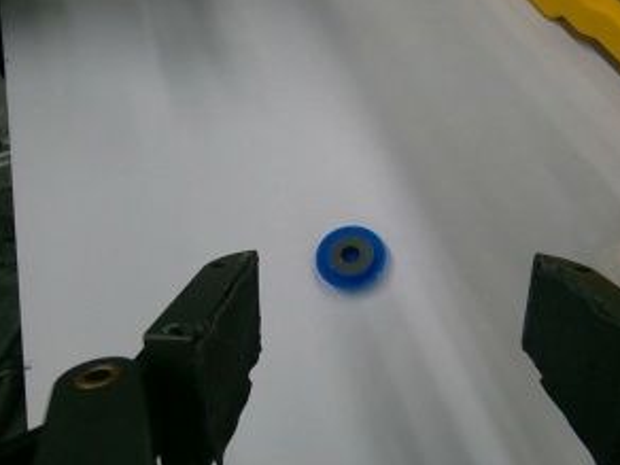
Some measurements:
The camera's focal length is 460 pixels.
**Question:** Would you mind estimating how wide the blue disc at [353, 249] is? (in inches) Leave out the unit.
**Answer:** 1.1

